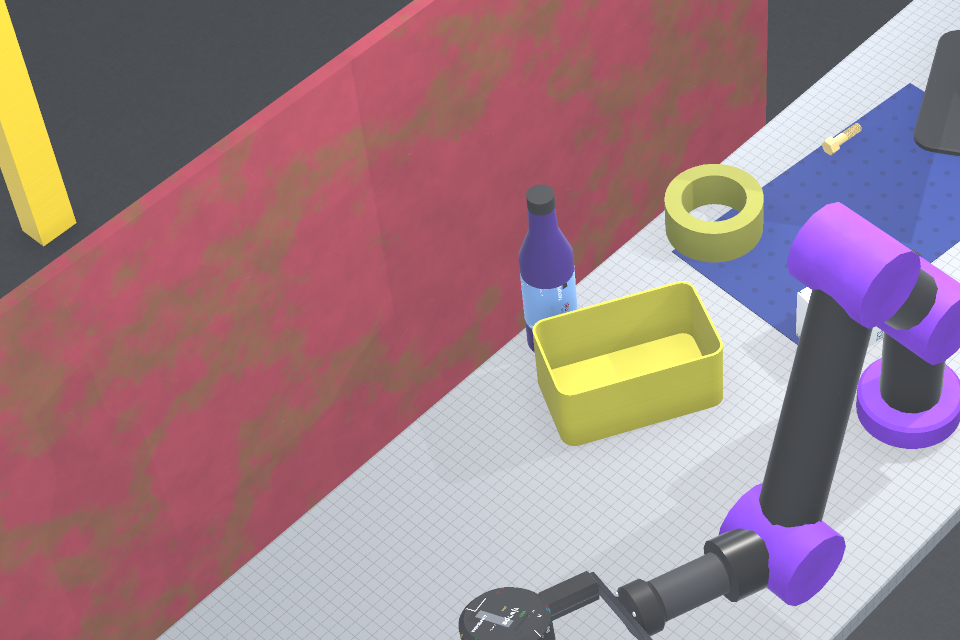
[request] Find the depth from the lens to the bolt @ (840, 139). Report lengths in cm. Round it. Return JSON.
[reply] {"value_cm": 259}
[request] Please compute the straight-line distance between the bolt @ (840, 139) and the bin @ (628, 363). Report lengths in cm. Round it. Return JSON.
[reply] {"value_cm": 42}
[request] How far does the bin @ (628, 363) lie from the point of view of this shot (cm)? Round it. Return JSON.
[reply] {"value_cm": 240}
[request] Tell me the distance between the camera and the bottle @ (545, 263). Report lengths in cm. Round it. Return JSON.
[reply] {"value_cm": 231}
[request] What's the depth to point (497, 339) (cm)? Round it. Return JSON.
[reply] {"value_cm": 310}
